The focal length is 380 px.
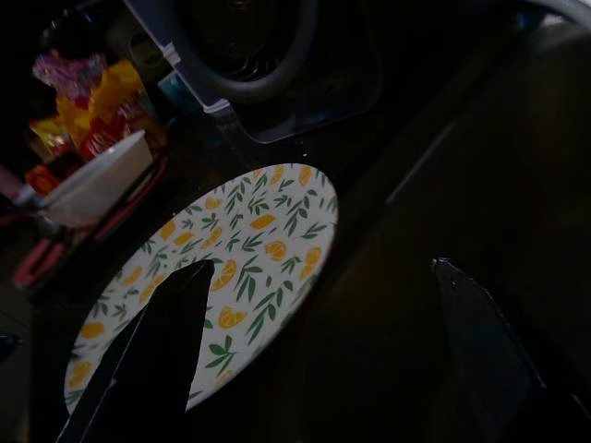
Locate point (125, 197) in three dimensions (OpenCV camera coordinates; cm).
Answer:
(-18.5, -1.7, 40.8)

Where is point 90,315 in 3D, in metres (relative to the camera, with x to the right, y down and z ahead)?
(-0.148, 0.074, 0.269)

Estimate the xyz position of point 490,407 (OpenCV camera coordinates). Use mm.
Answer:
(39, 39, 74)

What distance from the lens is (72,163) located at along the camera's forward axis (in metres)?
0.661

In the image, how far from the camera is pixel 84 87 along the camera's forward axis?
0.587 metres

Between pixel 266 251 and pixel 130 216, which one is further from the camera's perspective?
pixel 130 216

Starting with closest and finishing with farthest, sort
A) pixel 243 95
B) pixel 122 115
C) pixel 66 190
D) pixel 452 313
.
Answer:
pixel 452 313 → pixel 243 95 → pixel 66 190 → pixel 122 115

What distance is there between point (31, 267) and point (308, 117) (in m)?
0.361

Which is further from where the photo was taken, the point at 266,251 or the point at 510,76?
the point at 510,76

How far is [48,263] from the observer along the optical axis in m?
0.412

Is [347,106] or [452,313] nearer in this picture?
[452,313]

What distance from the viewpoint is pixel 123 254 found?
345 millimetres

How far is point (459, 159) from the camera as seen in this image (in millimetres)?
282

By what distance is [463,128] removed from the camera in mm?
282

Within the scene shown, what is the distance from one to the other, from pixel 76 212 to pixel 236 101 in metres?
0.234

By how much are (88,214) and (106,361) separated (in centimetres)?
38.8

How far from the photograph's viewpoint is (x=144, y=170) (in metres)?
0.443

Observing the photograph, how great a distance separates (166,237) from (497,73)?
0.294 m

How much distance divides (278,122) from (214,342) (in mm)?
216

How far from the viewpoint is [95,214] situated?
0.408 m

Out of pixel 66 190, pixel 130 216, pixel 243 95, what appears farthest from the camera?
pixel 66 190

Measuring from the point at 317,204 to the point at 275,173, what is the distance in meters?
0.070

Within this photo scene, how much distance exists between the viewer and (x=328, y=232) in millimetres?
199
